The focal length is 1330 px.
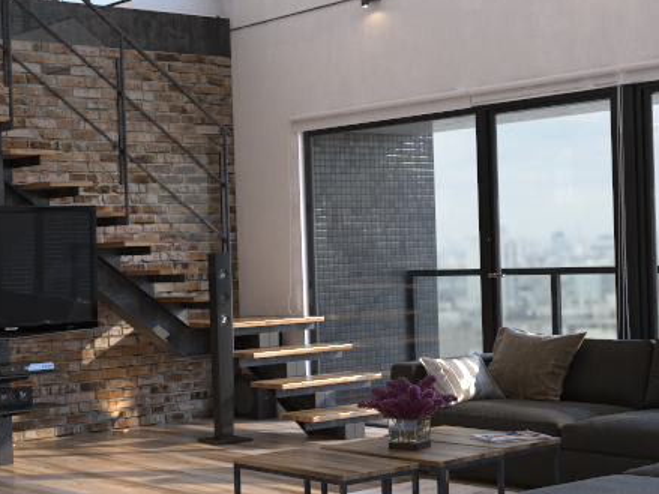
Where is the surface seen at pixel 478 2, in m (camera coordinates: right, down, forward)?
(0.89, -1.48, 8.28)

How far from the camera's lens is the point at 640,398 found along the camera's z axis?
22.7 ft

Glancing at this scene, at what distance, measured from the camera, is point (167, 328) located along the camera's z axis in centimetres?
889

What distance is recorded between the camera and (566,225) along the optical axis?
796 centimetres

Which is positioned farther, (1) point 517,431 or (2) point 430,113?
(2) point 430,113

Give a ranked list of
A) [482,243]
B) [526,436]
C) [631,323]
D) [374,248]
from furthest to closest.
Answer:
[374,248] > [482,243] > [631,323] > [526,436]

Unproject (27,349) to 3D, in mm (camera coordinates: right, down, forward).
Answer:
(-1992, 676, 8646)

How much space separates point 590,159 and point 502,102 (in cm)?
70

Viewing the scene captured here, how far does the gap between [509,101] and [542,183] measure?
1.78 ft

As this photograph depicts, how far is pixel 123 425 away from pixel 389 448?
396 centimetres

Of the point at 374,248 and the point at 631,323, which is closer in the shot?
the point at 631,323

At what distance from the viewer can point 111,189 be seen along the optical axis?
9157 mm

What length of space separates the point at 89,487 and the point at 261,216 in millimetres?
3343

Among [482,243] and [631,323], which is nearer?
[631,323]

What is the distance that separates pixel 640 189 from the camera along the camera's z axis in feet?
24.8

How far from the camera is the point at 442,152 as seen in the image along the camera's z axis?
8599 millimetres

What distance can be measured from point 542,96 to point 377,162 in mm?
1372

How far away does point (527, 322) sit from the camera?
26.8ft

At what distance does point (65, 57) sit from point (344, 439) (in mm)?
2926

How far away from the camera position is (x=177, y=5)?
9.53 m

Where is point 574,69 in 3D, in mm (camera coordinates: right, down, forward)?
(1369, -1000, 7802)

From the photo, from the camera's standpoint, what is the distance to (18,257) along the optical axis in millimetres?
7541

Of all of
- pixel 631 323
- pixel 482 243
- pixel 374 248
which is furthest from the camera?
pixel 374 248
